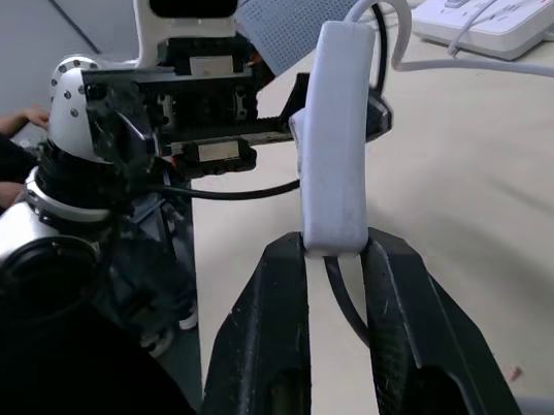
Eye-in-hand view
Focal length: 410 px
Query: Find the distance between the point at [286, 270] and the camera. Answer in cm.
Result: 7.6 centimetres.
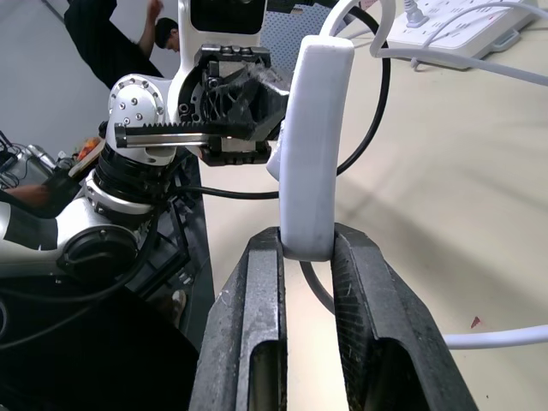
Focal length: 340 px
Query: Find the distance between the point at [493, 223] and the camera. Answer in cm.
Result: 21.7 centimetres.
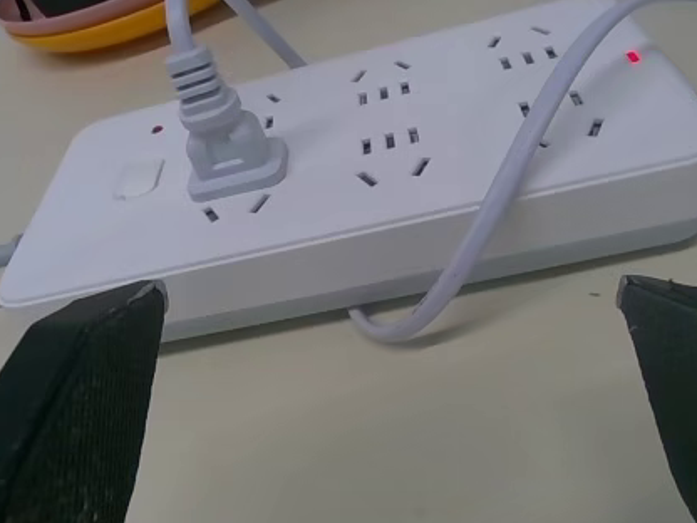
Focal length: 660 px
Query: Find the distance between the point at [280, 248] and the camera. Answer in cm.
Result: 16.0 centimetres.
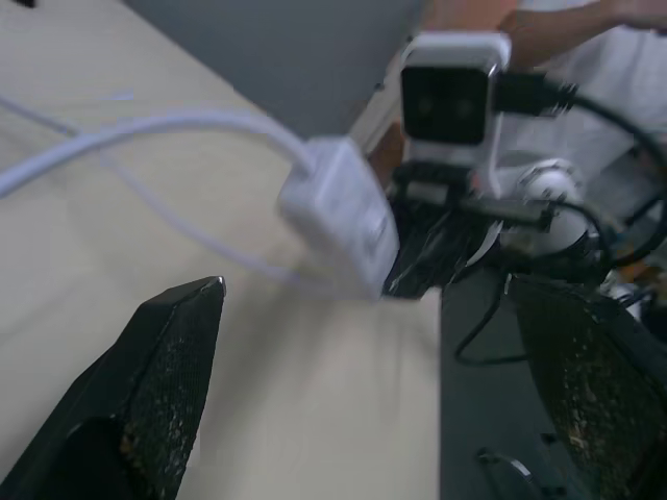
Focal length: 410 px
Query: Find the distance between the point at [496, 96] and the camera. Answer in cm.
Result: 17.6 centimetres.
